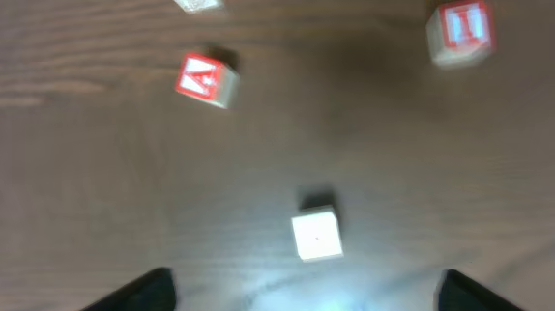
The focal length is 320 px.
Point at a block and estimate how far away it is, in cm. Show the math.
Position in the image: (208, 80)
Endpoints: (181, 71), (235, 89)
Apparent span = sqrt((235 - 181)^2 + (89 - 71)^2) = 57 px
Physical span: about 4.4 cm
Distance = focal length * physical span / apparent span = 320 * 4.4 / 57 = 24.7 cm
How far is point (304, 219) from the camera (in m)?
0.224
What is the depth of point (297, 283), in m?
0.259
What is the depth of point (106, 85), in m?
0.271
